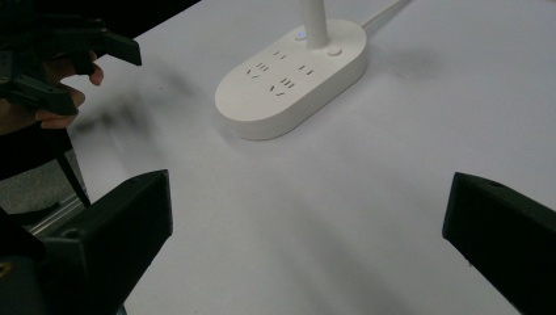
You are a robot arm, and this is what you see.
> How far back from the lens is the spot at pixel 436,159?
Roughly 22.8cm from the viewpoint.
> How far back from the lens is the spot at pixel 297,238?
Roughly 22.0cm from the viewpoint.
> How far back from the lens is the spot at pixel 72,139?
Roughly 36.8cm from the viewpoint.
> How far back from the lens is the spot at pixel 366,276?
Roughly 19.2cm from the viewpoint.
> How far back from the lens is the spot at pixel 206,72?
Roughly 38.5cm from the viewpoint.
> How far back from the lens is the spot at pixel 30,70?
Roughly 24.7cm from the viewpoint.
